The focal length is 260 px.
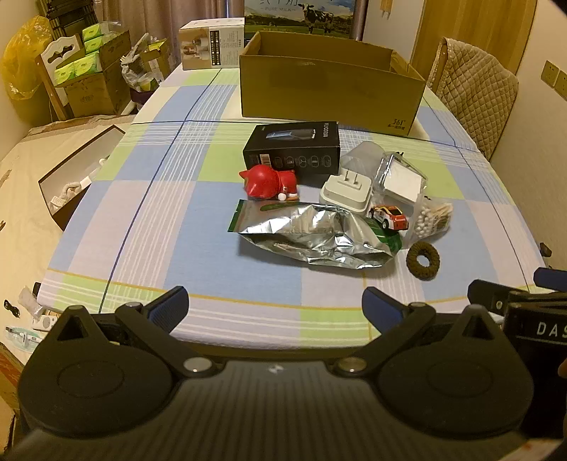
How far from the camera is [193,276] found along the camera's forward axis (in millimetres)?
270

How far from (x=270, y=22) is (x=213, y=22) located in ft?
0.606

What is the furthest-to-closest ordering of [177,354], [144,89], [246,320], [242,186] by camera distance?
1. [144,89]
2. [242,186]
3. [246,320]
4. [177,354]

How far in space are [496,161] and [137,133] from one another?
1.252 metres

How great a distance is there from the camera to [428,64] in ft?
2.216

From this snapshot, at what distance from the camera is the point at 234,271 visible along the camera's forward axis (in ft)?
0.911

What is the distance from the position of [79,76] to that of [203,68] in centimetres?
77.4

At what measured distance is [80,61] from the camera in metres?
0.754

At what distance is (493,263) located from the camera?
0.945 feet

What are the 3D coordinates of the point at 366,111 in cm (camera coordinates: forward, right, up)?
(43.3, 16.2, 20.9)

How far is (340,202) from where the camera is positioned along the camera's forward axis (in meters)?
0.311

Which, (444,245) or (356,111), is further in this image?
(356,111)

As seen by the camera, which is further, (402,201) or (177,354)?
(402,201)

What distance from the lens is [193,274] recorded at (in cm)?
27.1

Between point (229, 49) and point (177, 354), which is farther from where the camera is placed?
point (229, 49)

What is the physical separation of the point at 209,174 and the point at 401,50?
0.900 metres

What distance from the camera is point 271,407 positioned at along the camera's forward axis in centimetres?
4.6

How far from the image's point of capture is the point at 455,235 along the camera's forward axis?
1.042ft

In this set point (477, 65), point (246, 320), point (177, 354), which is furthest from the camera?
point (477, 65)

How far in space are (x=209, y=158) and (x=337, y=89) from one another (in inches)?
9.64

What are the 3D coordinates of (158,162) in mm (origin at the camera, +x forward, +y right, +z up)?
(389, -191, 102)

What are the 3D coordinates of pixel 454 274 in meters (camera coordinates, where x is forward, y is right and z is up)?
(0.279, 0.224, -0.062)

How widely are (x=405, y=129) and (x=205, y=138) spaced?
1.232 feet
